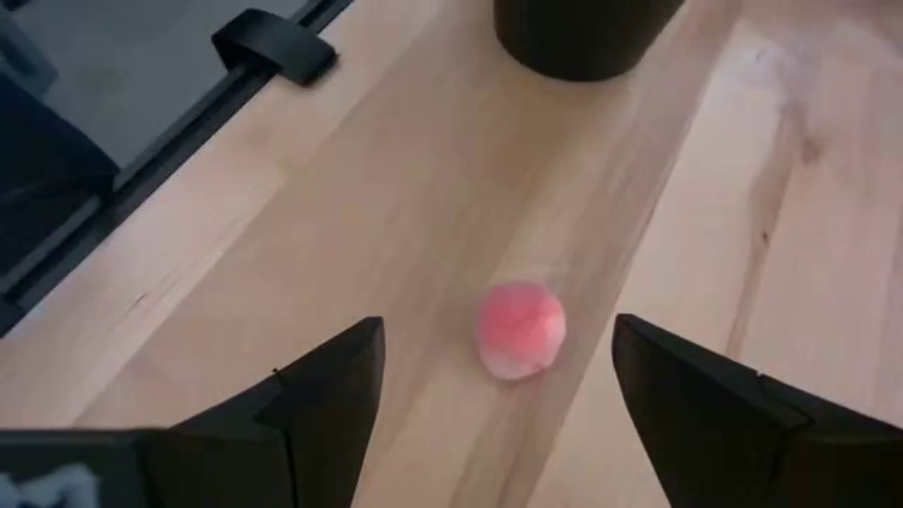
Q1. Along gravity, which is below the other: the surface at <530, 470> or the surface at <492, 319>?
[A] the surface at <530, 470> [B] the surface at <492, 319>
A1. A

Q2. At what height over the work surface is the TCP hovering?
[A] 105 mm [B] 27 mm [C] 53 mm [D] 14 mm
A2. C

